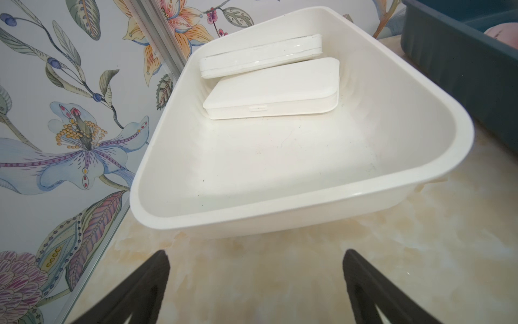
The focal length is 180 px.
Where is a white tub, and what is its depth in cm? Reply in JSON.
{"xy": [251, 176], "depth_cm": 21.1}
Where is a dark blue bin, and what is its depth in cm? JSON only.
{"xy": [470, 63], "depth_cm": 16.2}
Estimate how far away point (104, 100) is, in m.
0.299
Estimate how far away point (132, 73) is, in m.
0.349
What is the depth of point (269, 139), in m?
0.238
